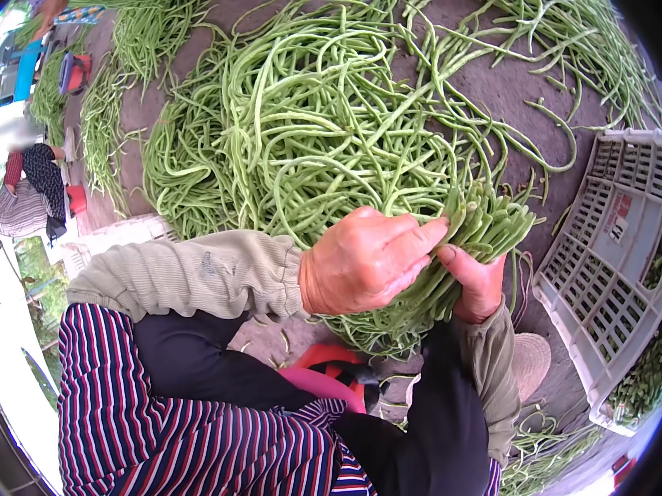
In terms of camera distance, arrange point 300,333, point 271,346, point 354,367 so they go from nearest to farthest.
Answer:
1. point 354,367
2. point 300,333
3. point 271,346

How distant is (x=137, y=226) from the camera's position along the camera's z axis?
1.763 feet

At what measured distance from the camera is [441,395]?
221mm

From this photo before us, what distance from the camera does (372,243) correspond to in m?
0.170

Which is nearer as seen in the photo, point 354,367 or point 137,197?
point 354,367

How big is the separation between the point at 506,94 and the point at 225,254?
50.8 centimetres

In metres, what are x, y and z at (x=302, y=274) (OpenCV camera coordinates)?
(-0.022, 0.021, 0.200)

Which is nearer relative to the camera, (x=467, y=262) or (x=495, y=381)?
(x=467, y=262)

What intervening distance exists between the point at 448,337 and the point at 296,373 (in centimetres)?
31.5

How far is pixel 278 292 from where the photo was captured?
7.19 inches

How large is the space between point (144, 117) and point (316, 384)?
888mm

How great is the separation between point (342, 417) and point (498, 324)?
30.1 cm

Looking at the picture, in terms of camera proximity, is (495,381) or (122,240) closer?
(495,381)

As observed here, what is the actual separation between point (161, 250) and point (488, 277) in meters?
0.290

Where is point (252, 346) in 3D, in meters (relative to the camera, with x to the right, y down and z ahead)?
(-0.245, 0.314, 0.737)

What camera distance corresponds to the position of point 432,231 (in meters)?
0.178

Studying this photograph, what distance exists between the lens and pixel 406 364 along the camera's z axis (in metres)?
0.557

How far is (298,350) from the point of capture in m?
0.666

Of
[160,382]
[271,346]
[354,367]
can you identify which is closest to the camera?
[160,382]

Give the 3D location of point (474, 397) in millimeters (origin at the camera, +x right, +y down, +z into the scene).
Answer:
(163, 163, 213)

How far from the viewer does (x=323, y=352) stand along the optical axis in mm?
583

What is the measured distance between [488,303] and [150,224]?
72.4 cm

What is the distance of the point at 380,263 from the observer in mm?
161
